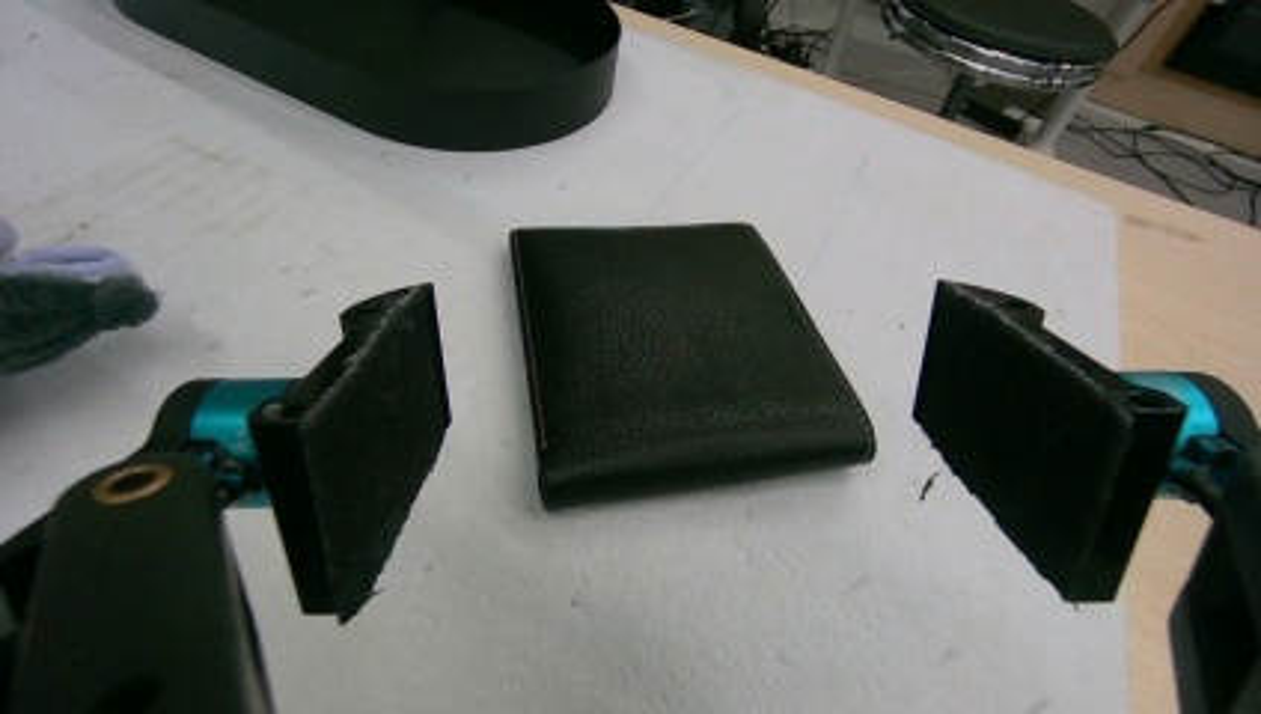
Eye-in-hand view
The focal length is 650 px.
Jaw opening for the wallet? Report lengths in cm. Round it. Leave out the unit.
9
